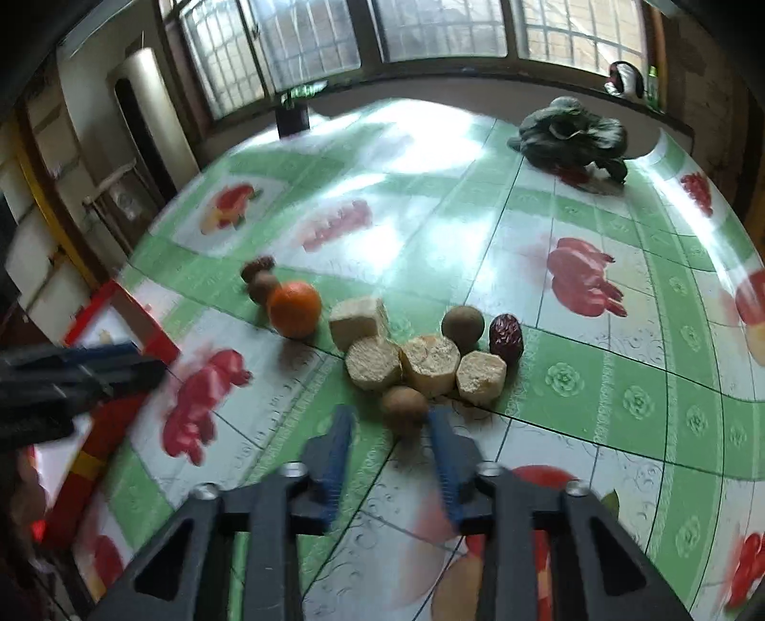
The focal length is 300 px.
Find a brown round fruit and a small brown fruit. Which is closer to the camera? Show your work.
Brown round fruit: pixel (463, 324), depth ≈ 14.9 cm
Small brown fruit: pixel (405, 406), depth ≈ 12.6 cm
Compare the depths: 12.6 < 14.9
Closer: small brown fruit
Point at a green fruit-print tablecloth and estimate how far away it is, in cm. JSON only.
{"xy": [597, 381], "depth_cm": 13.1}
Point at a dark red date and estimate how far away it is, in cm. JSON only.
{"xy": [506, 334], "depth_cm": 14.3}
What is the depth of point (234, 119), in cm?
131.0
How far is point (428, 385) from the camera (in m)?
0.138
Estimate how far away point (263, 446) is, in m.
0.144
